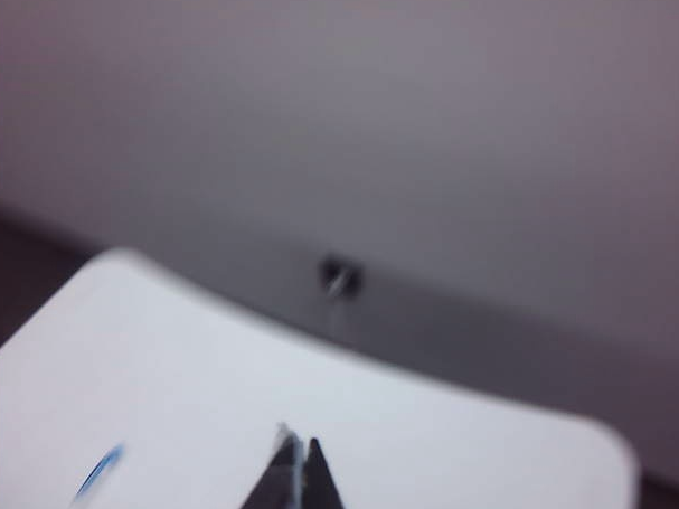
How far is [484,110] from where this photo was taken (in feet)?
2.29

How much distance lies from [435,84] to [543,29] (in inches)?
6.13

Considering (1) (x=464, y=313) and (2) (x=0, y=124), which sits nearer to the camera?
(1) (x=464, y=313)

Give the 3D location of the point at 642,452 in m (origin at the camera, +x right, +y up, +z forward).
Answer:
(0.652, -0.426, 1.088)

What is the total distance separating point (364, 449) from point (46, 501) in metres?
0.32

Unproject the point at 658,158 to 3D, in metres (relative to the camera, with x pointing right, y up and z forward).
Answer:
(0.402, 0.121, 0.635)

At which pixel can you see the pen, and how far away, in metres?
(98, 471), 0.539 metres

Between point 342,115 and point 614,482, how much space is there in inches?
24.11

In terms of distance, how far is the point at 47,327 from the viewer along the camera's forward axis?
0.67 metres

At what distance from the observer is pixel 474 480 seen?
0.51 m

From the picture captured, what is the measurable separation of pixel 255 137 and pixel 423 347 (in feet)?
1.98

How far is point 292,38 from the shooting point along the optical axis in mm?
762

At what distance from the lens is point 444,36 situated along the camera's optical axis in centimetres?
65.2

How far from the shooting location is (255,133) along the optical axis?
3.102ft

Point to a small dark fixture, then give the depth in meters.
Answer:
(340, 276), 1.128 meters

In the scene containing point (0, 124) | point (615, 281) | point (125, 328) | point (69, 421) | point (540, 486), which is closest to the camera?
point (540, 486)

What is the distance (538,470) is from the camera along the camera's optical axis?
20.26 inches

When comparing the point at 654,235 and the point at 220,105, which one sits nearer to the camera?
the point at 654,235

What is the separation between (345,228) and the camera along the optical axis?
101.4 centimetres
